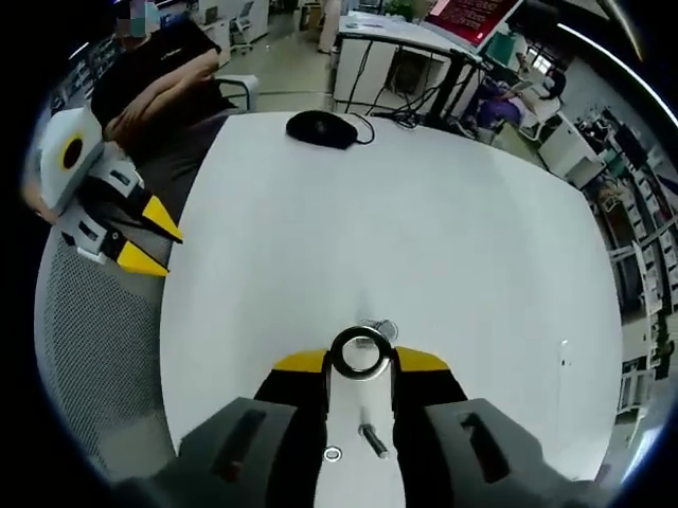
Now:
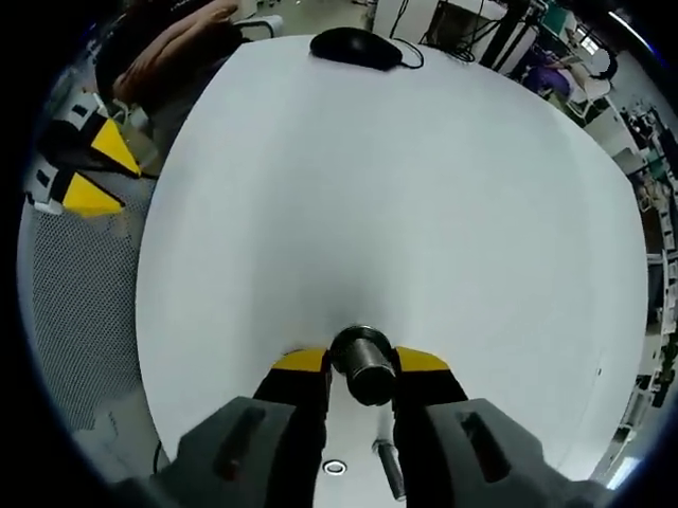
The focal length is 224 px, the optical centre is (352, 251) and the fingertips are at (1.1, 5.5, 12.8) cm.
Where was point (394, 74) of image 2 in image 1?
[351, 151]
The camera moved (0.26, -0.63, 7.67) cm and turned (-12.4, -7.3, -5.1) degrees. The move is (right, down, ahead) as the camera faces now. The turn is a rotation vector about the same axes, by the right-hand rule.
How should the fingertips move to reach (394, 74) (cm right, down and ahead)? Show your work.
Match in image 1: (351, 151)
Lens distortion: too large to triangulate
Depth by eye ≈ 19.1 cm
Right of the camera ≈ 4.7 cm
Down from the camera ≈ -20.1 cm
Offset = (right, down, depth) - fingertips = (4.7, -20.1, 19.1) - (1.1, 5.5, 12.8) = (3.6, -25.6, 6.3) cm
Between the fingers? no
